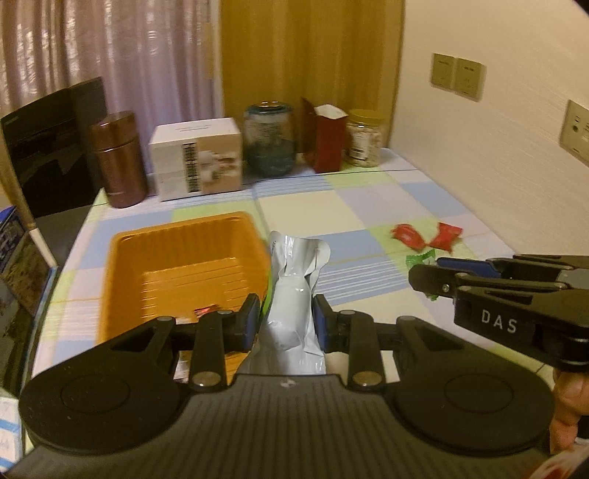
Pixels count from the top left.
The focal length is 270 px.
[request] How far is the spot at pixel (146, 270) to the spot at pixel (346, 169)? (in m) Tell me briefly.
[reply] That's roughly 0.516 m.
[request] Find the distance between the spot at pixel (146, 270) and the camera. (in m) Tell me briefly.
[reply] Estimated at 0.379 m.
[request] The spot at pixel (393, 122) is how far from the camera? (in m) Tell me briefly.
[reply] It's about 0.763 m away.
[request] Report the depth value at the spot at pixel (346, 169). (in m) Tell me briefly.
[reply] Estimated at 0.671 m.
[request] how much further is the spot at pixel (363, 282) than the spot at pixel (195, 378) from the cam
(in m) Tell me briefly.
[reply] Roughly 0.323 m.
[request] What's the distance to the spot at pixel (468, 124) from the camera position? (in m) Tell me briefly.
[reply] 0.491 m, roughly.
